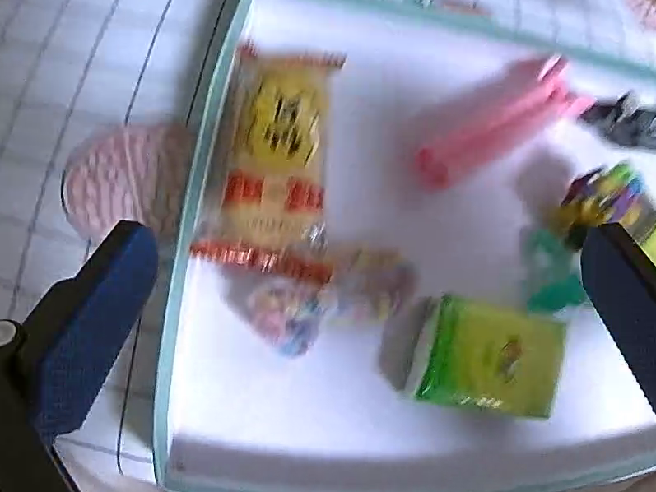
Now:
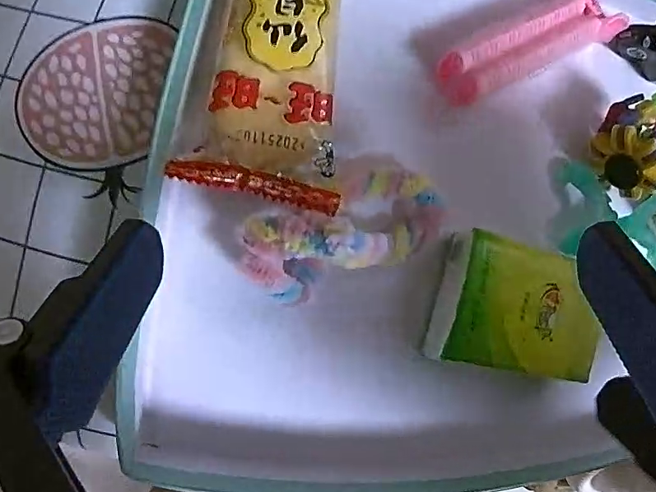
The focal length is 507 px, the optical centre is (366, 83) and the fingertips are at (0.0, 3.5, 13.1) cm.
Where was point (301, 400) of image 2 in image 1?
[305, 433]
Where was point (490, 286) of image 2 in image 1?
[458, 341]
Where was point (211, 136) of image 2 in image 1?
[226, 224]
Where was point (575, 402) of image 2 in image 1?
[538, 435]
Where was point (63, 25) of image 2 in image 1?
[99, 124]
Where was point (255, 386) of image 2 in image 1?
[267, 421]
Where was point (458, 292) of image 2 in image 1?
[431, 346]
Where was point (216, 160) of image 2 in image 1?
[231, 240]
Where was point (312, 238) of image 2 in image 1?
[307, 304]
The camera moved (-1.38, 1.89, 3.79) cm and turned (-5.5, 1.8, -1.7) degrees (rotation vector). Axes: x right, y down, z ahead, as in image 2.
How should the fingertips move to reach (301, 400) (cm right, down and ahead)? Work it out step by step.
Same point in image 1: (305, 433)
Lens distortion: too large to triangulate
Estimated depth ≈ 14.6 cm
Right of the camera ≈ -2.2 cm
Down from the camera ≈ 10.7 cm
Offset = (right, down, depth) − fingertips = (-2.2, 10.7, 14.6) − (0.0, 3.5, 13.1) = (-2.2, 7.2, 1.5) cm
Between the fingers? no
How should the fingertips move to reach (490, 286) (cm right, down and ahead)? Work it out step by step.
Same point in image 1: (458, 341)
Lens distortion: large, but it mostly cancels out here
With the camera's turn undone = (458, 341) rotated by (5.5, -1.8, 1.7) degrees = (431, 284)
Disparity in x = 431 − 490 = -59 px
Pixels from centre = 431 − 366 = 65 px
Depth = (focal length × move right − pixels from centre × move ahead) ÷ disparity = (507 × (-1.38) − 65 × 3.79) ÷ (-59) = (-699.66 − 246.35) ÷ (-59) = -946.01 ÷ (-59) = 16.0 cm
Right of the camera ≈ 4.3 cm
Down from the camera ≈ 7.0 cm
Offset = (right, down, depth) − fingertips = (4.3, 7.0, 16.0) − (0.0, 3.5, 13.1) = (4.3, 3.5, 2.9) cm
Between the fingers? no
